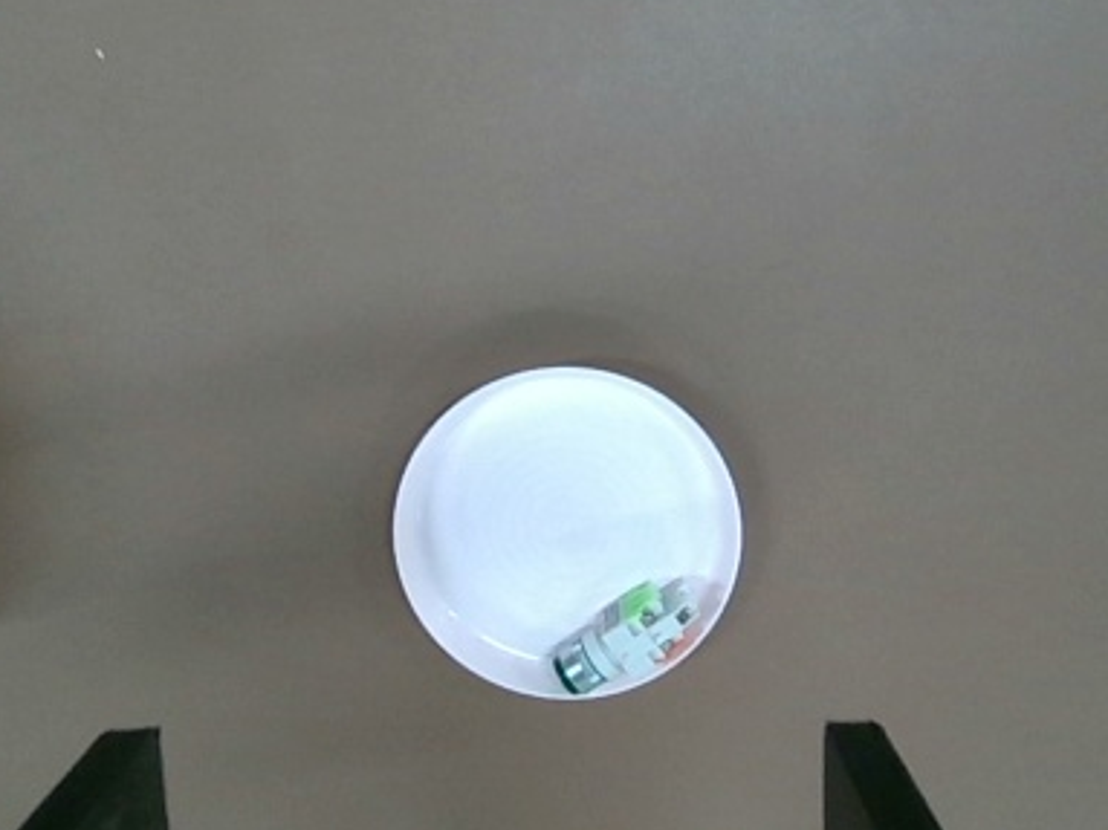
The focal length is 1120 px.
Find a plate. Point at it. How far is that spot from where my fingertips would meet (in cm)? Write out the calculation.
Where the fingertips would meet: at (493, 747), depth: about 16.4 cm
Plate: at (565, 487), depth: about 60.4 cm
Forward = object depth - fingertip depth = 60.4 - 16.4 = 44.0 cm
Right of the fingertips: about 1.0 cm
Down from the fingertips: about 2.0 cm
Straight-line distance = sqrt(forward^2 + right^2 + down^2) = sqrt(44.0^2 + 1.0^2 + 2.0^2) = 44.1 cm
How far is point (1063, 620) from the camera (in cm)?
61.1
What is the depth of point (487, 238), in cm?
58.7
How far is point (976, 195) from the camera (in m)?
0.575
